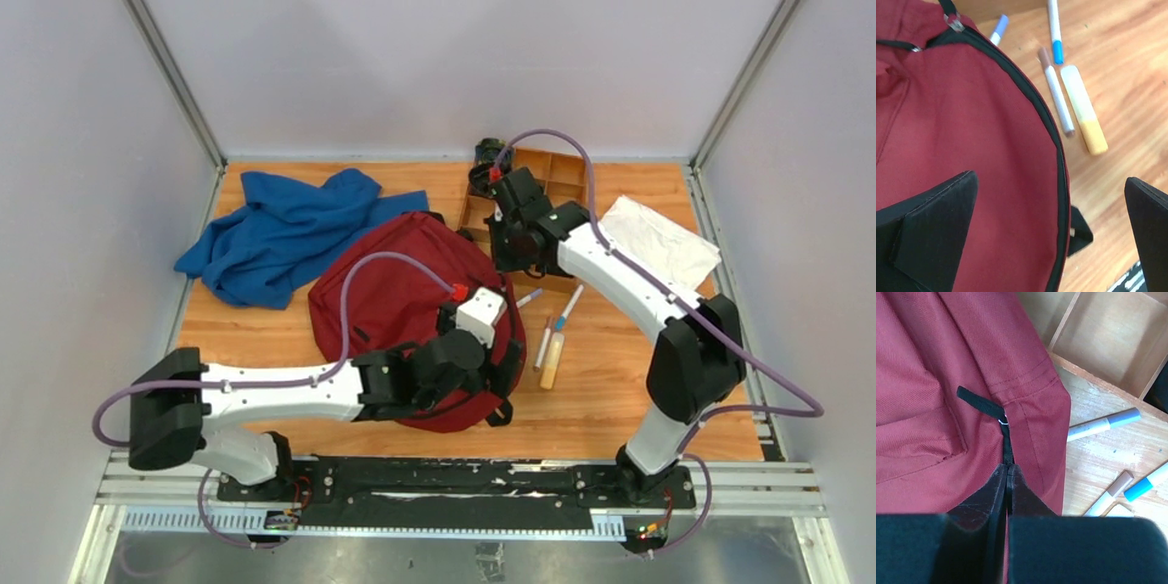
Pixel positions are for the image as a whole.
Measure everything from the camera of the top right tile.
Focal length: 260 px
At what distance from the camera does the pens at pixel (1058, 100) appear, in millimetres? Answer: I'd estimate 324 millimetres.
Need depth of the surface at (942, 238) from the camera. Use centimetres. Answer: About 11.0 centimetres.
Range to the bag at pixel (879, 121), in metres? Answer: Estimated at 0.237 metres.
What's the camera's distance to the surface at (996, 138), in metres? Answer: Depth: 0.232 metres.
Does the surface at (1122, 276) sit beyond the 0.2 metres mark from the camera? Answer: yes
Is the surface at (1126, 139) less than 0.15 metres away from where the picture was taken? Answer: no
